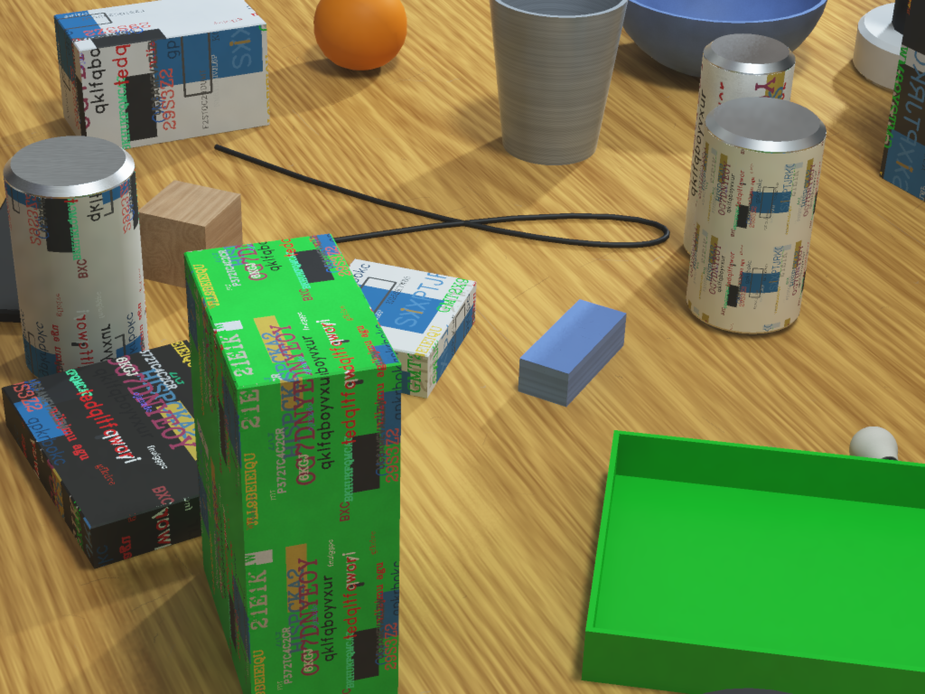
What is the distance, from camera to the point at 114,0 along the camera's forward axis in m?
1.432

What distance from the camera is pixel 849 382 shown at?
3.231 ft

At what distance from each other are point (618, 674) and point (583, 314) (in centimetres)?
27.5

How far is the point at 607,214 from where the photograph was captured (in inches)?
44.75

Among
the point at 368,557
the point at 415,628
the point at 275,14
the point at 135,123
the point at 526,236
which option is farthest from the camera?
the point at 275,14

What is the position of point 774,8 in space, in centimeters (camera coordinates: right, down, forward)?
(24.0, -26.0, 138.2)

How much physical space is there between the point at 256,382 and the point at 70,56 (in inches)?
23.22

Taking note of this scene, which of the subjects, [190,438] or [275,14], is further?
[275,14]

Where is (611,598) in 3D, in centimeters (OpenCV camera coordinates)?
(6.8, 11.5, 82.0)

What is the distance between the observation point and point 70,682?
30.23 inches

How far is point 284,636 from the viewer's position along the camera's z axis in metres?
0.729

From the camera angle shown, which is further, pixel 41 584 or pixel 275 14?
pixel 275 14

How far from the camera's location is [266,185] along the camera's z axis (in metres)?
1.166

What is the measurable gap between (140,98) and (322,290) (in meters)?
0.516

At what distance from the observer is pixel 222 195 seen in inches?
41.60

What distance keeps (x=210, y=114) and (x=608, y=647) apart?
23.00 inches

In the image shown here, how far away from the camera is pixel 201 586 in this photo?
2.704 ft
